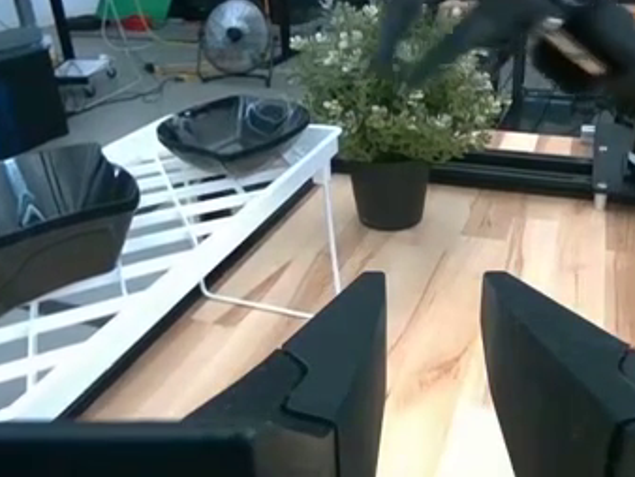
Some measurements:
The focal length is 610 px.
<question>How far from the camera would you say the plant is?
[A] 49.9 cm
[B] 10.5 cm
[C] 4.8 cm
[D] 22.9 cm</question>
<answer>A</answer>
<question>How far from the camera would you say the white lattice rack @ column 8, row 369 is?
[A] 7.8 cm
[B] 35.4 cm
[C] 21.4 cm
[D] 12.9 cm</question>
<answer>C</answer>
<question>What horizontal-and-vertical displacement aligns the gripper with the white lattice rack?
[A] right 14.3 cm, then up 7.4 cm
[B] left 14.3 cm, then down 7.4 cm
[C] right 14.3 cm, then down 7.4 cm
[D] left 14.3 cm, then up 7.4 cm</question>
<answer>B</answer>
